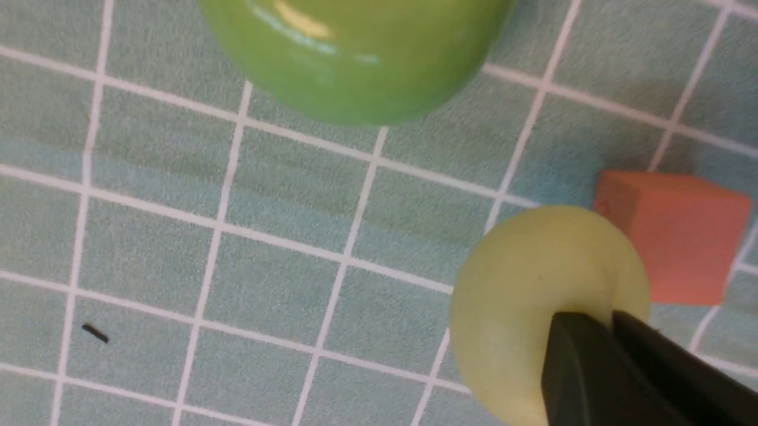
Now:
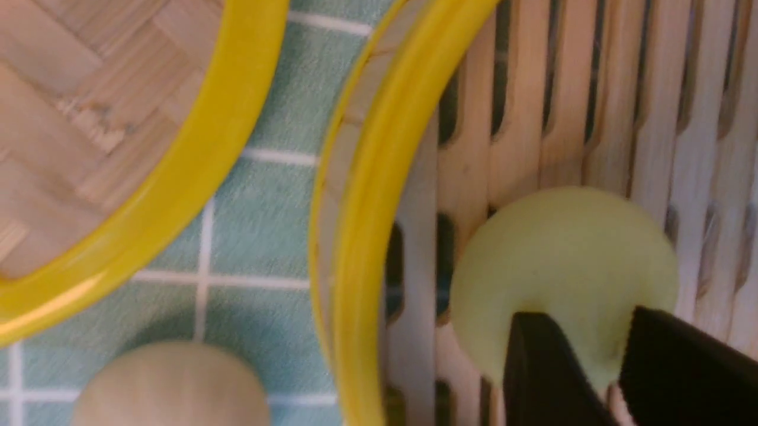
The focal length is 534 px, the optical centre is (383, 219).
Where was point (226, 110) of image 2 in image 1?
out of view
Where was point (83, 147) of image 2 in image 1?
out of view
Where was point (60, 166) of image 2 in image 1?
out of view
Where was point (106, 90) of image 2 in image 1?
out of view
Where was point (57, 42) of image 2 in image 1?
out of view
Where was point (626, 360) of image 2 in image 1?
on the gripper
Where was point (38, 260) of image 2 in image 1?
out of view
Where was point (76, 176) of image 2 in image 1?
out of view
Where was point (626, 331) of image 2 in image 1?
on the gripper
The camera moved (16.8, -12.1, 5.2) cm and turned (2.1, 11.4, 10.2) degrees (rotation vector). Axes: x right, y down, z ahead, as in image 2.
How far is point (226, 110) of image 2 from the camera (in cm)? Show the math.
Match in image 1: out of view, so can't triangulate
Estimated depth ≈ 12.8 cm
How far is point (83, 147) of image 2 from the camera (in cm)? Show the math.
Match in image 1: out of view, so can't triangulate
Estimated depth ≈ 12.1 cm
